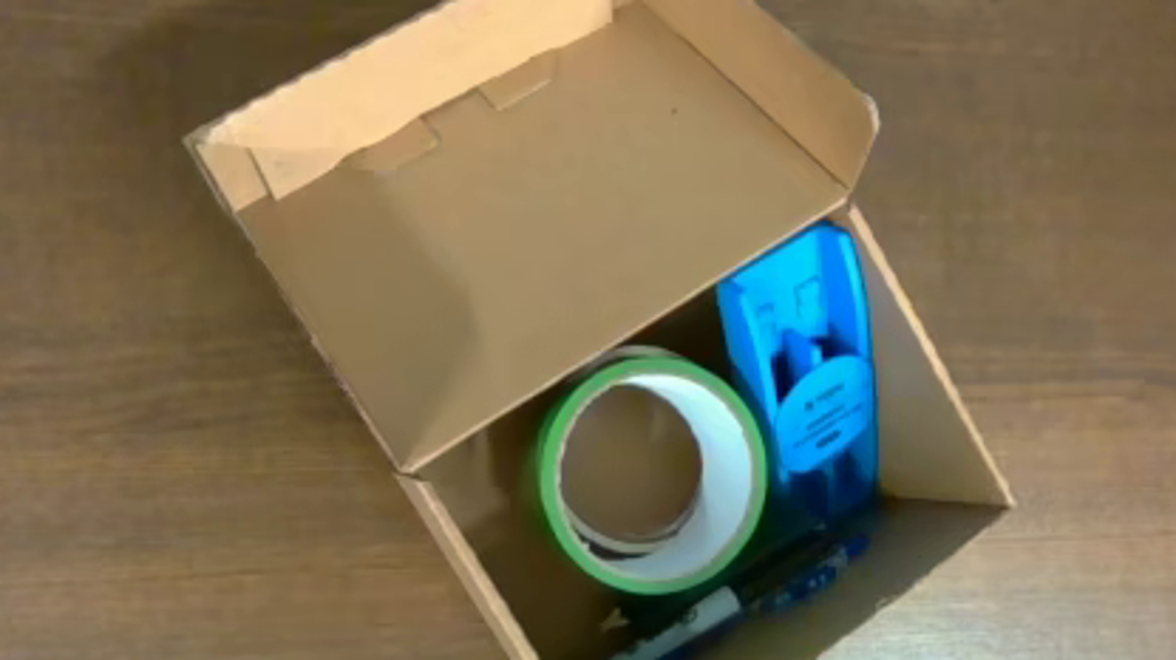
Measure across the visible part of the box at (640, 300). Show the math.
Actual span ≈ 28.1 cm
Endpoints: (451, 1), (849, 631)
Span in the image = √((849 - 451)² + (631 - 1)²) = 745 px
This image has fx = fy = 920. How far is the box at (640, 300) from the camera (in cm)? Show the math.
Distance from the camera = focal length × actual span / span in the image = 920 × 28.1 / 745 = 34.7 cm
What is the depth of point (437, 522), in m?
0.31
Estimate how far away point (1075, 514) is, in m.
0.48
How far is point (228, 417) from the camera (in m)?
0.39
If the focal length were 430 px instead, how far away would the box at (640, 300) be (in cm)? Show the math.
Distance from the camera = focal length × actual span / span in the image = 430 × 28.1 / 745 = 16.2 cm
